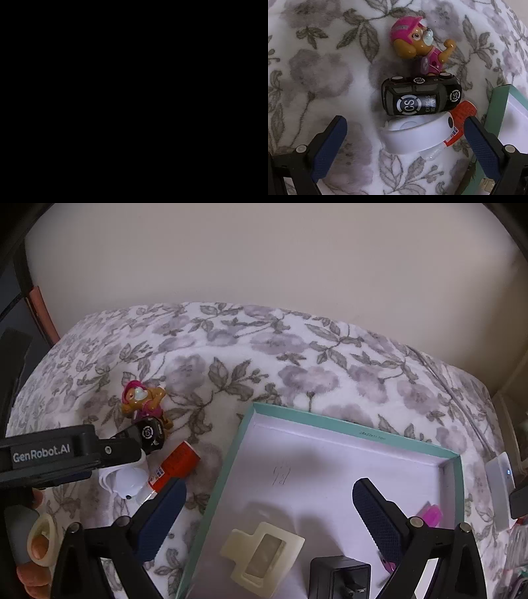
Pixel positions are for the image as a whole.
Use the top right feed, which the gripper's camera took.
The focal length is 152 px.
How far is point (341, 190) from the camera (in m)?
0.108
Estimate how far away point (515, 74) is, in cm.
22.4
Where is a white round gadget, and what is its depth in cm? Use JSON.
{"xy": [415, 136], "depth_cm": 10.1}
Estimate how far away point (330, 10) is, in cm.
14.2
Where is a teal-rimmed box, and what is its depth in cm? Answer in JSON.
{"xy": [499, 103], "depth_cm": 16.7}
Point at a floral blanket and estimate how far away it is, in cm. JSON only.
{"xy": [306, 34], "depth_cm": 12.9}
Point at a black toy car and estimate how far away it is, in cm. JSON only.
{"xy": [421, 99], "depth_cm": 11.7}
